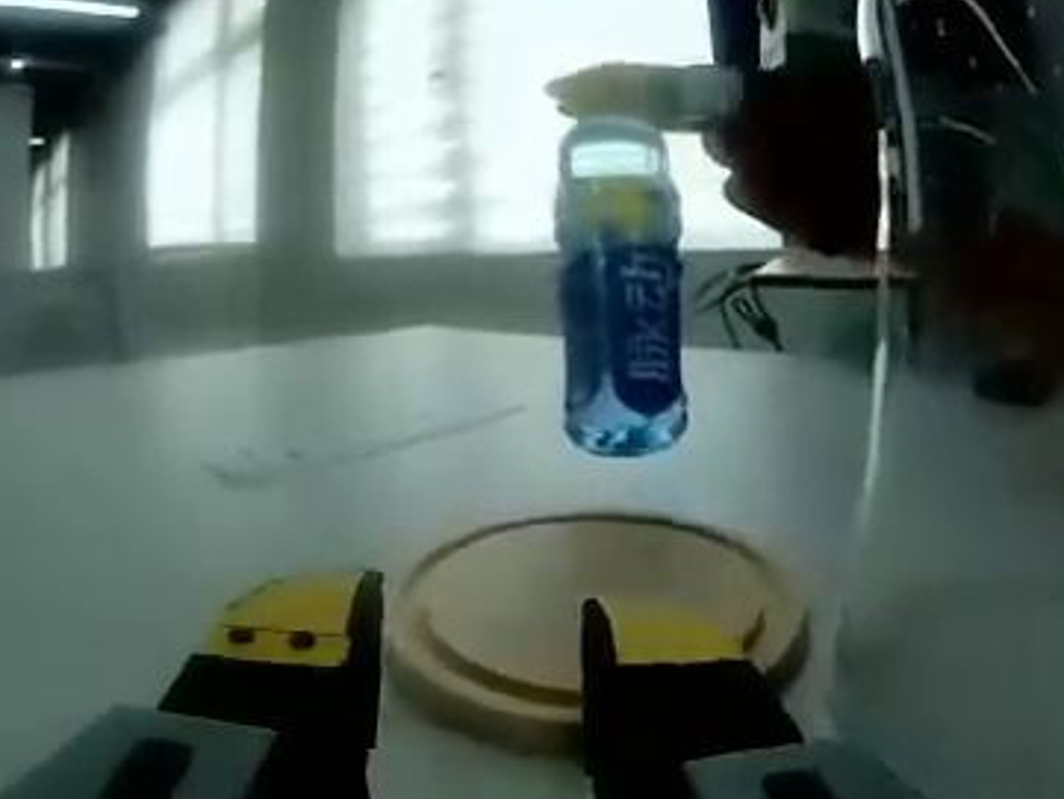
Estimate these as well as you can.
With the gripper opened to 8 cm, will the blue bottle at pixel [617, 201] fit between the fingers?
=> Yes.
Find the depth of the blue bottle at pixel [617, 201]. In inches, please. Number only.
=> 12.4
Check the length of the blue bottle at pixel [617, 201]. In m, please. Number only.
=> 0.181
